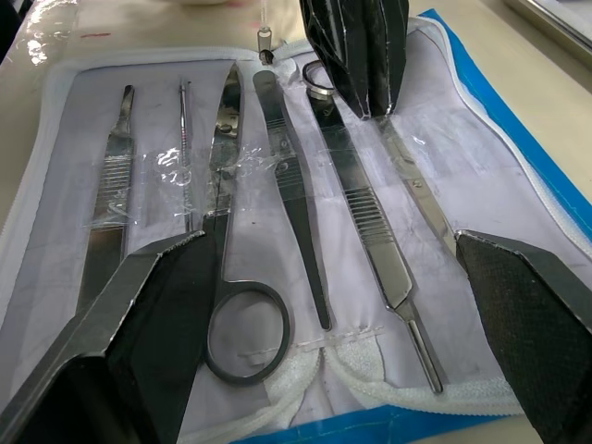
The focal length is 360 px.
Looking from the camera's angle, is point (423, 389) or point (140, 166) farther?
point (140, 166)

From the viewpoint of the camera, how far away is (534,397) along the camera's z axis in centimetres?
6.7

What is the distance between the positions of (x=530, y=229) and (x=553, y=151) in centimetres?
3.5

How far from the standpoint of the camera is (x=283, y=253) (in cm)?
10.4

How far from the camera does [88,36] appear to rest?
0.180m

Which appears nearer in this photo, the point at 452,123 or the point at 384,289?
the point at 384,289

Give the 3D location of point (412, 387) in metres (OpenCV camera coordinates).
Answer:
(0.026, 0.038, 0.081)

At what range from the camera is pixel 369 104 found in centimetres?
13.6

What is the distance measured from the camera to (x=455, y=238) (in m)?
0.095

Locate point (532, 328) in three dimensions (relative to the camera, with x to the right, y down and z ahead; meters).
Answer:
(0.044, 0.020, 0.066)

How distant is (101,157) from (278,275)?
74 mm

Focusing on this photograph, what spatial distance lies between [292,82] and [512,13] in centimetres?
12.1

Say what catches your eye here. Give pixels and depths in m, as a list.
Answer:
- blue pack [490,116]: 0.131 m

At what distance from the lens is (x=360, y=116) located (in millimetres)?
136

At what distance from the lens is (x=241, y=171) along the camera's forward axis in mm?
121

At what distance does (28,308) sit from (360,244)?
0.089m

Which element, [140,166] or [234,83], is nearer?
[140,166]

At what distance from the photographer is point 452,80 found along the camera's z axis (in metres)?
0.145
